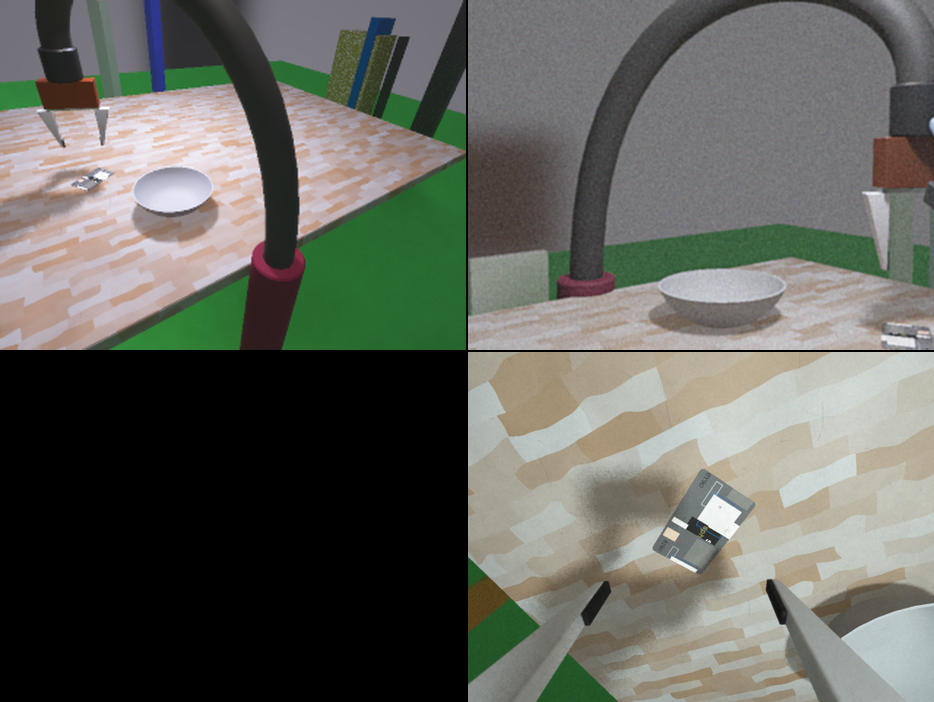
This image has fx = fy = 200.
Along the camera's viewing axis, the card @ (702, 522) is 0.17m out.
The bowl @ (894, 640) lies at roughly 0.22m from the camera.
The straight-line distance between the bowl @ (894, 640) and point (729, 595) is 0.20m.
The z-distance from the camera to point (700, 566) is 0.19m.
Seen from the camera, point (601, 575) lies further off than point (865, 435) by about 0.05m.
